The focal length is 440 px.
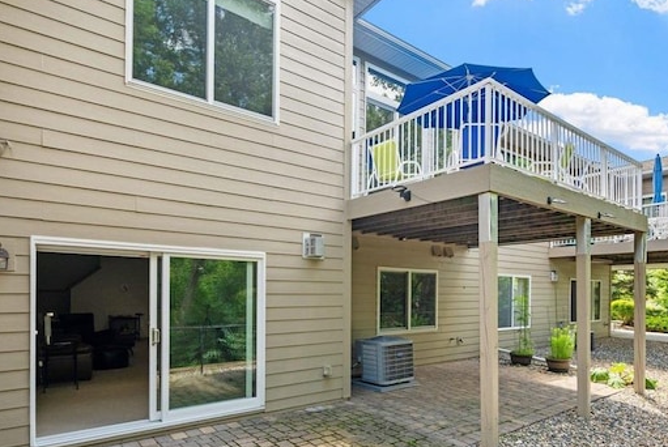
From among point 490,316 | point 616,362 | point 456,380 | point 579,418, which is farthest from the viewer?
point 616,362

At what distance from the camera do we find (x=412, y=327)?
29.1 feet

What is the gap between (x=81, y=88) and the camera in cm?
431

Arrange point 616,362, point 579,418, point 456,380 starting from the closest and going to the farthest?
point 579,418
point 456,380
point 616,362

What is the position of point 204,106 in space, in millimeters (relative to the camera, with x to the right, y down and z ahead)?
(-1458, -1327, 5088)

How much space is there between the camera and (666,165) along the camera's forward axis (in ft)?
46.4

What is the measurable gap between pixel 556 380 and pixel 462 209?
4.09m

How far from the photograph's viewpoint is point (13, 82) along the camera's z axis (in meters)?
3.97

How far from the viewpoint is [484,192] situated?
14.9 ft

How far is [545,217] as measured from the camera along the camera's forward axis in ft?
20.5

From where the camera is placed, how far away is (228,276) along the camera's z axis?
5222 millimetres

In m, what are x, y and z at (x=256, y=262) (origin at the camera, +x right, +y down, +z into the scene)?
(-0.93, 0.47, 5.45)

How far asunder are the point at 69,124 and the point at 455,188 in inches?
153

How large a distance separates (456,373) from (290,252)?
4.51 metres

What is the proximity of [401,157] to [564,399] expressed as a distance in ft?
13.8

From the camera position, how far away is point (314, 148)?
6.08 m

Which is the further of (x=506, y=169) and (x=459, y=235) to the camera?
(x=459, y=235)

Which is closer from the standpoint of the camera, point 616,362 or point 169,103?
point 169,103

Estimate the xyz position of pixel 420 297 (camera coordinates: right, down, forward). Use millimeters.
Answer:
(1785, 1517, 9106)

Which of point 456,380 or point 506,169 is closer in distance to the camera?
point 506,169

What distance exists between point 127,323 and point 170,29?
7877 mm

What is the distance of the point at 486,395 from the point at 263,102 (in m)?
4.22

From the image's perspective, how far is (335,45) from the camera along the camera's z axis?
6357 mm
